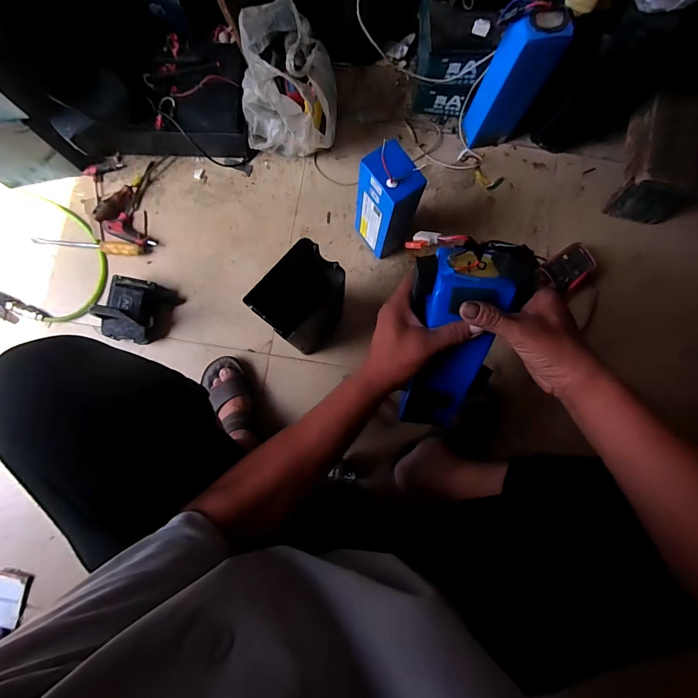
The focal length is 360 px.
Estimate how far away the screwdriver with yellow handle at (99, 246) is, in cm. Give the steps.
Edge pixels: (31, 240), (150, 250)
Physical size ~ 26.5 cm
Apparent size = sqrt((150 - 31)**2 + (250 - 240)**2) = 119 px
Distance = focal length * physical size / apparent size = 360 * 26.5 / 119 = 80.2 cm
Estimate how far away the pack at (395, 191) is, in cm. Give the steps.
Edge pixels: (401, 146), (366, 244)
Physical size ~ 20.5 cm
Apparent size = sqrt((401 - 366)**2 + (244 - 146)**2) = 104 px
Distance = focal length * physical size / apparent size = 360 * 20.5 / 104 = 71.0 cm
